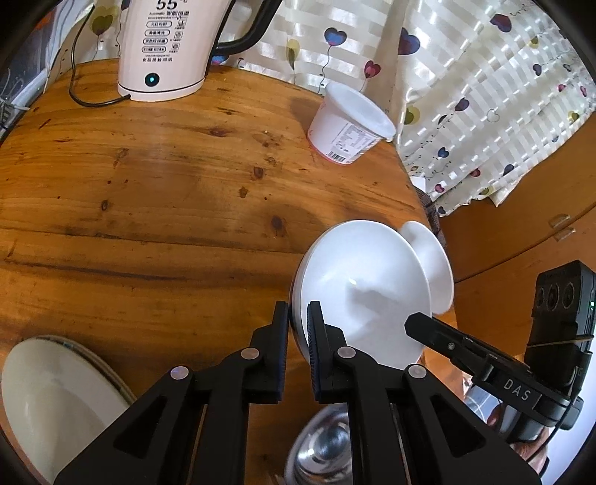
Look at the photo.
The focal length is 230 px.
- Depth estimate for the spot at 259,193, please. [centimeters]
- Around 24 centimetres.
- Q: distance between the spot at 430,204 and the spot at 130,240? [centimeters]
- Around 82 centimetres.
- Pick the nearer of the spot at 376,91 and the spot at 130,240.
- The spot at 130,240.
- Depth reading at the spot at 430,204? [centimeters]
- Around 69 centimetres.
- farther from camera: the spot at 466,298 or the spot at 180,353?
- The spot at 466,298.
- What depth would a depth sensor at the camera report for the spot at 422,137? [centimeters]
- Around 52 centimetres.
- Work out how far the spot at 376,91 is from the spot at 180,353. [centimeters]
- Around 62 centimetres.
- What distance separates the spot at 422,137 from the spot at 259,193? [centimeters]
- Around 55 centimetres.
